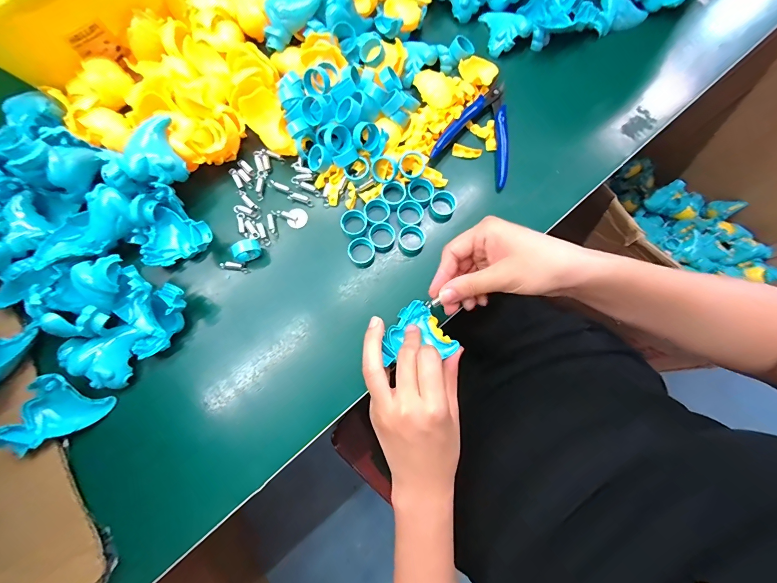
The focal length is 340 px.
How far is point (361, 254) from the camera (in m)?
0.325
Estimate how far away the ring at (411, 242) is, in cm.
33.4
